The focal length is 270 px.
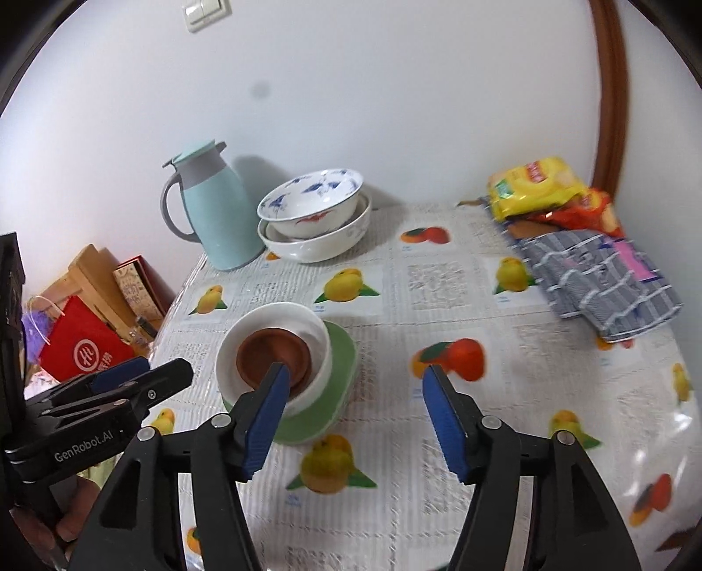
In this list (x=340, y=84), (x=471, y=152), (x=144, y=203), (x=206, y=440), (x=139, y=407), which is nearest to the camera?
(x=206, y=440)

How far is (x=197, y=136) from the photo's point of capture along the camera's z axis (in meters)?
0.407

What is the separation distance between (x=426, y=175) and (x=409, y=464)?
1.609ft

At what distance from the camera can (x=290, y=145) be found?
44.4 cm

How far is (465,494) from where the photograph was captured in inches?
7.14

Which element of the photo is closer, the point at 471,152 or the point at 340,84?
the point at 340,84

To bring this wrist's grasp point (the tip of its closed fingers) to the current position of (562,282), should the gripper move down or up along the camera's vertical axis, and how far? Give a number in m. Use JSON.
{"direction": "up", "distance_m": 0.058}

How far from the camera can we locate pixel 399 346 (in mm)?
304

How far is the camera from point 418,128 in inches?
16.49

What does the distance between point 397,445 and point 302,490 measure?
104mm

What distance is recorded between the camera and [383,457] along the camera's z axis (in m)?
0.224

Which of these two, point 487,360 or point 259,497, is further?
point 487,360

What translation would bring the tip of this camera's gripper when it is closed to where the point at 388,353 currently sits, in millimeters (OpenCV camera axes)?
(35, 24, 171)

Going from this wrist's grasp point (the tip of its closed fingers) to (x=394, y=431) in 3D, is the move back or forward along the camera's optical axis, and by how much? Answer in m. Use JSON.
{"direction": "forward", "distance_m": 0.111}

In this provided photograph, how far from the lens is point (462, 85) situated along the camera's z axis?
1.140 feet

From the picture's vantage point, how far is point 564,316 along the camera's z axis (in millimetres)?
260

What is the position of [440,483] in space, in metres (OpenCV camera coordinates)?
(0.076, 0.166, 0.196)

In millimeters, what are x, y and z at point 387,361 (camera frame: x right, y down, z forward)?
(34, 69, 294)

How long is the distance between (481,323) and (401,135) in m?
0.363

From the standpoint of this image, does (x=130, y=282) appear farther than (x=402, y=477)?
Yes

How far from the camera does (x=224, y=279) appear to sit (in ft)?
1.514

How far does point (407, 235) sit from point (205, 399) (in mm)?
398

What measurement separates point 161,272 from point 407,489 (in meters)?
0.829

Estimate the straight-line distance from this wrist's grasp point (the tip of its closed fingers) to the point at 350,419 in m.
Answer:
0.153

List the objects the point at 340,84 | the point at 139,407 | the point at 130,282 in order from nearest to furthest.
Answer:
1. the point at 139,407
2. the point at 340,84
3. the point at 130,282

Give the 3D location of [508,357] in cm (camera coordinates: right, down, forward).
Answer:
(17.1, 6.5, 26.5)

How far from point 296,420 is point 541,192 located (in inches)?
18.72
